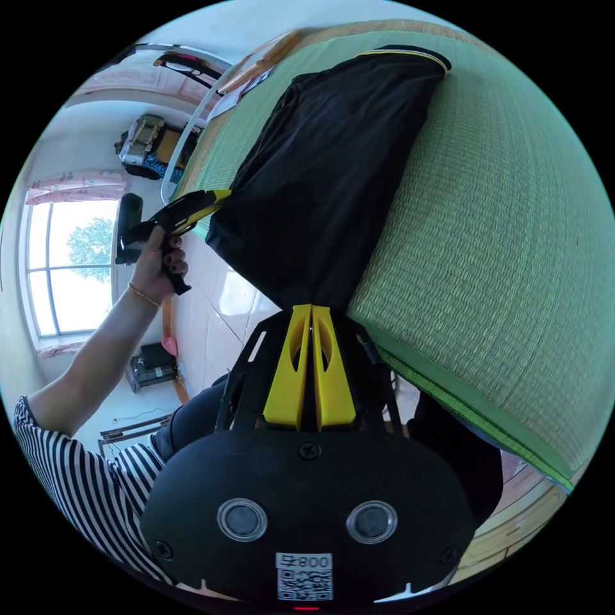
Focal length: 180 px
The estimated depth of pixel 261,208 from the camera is 24.9 centimetres.
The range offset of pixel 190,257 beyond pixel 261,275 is 203.6 centimetres.
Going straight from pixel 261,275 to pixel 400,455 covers 26.2 centimetres.
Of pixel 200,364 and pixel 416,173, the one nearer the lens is pixel 416,173.
